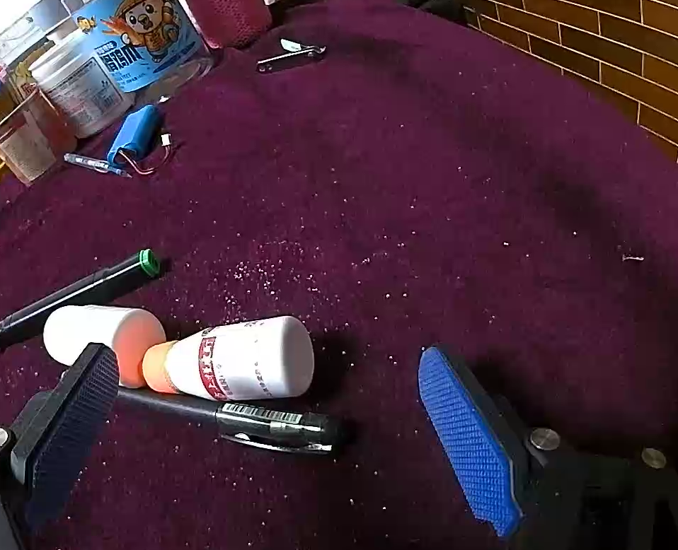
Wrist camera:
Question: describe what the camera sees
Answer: A gripper is open over a purple cloth with white bottles, a black pen and a marker on it, and containers and other small items sit towards the back.

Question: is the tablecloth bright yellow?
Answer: No, it's dark purple.

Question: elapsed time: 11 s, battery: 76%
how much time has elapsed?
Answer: 11 s have elapsed.

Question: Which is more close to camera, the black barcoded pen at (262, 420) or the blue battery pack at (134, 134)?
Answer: black barcoded pen

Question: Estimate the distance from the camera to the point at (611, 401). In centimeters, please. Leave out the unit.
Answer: 11.1

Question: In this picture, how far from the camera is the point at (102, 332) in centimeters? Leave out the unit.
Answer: 15.3

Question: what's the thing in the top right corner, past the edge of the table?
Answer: It's a brown surface with a brick or tile pattern.

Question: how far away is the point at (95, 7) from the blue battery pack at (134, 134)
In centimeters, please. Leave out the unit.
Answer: 13.4

